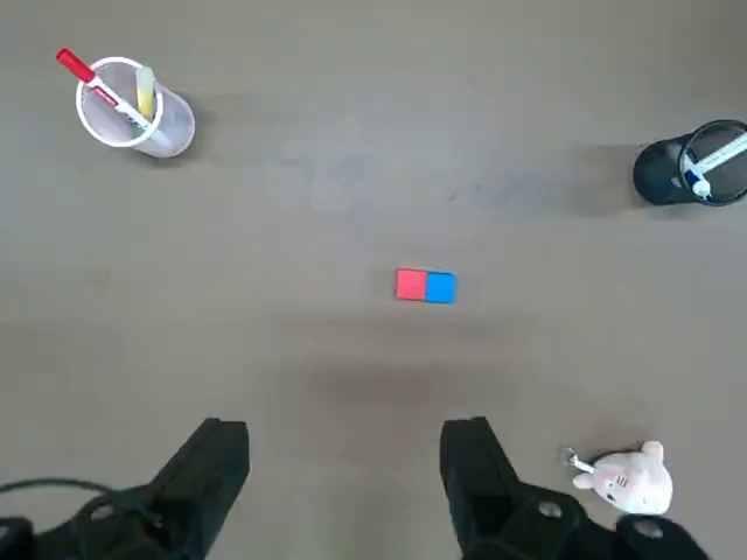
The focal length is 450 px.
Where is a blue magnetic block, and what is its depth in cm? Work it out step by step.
Position in the image: (441, 282)
Opposite edges: (426, 287), (455, 287)
Span in the image = 455 - 426 = 29 px
Physical span ≈ 3.6 cm
Distance from the camera = focal length * physical span / span in the image = 450 * 3.6 / 29 = 55.9 cm
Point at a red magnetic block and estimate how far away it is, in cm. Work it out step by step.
Position in the image: (411, 280)
Opposite edges: (409, 298), (412, 269)
Span in the image = sqrt((412 - 409)^2 + (298 - 269)^2) = 29 px
Physical span ≈ 3.6 cm
Distance from the camera = focal length * physical span / span in the image = 450 * 3.6 / 29 = 55.9 cm
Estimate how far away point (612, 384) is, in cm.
60.3
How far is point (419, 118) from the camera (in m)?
0.560
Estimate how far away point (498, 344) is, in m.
0.595
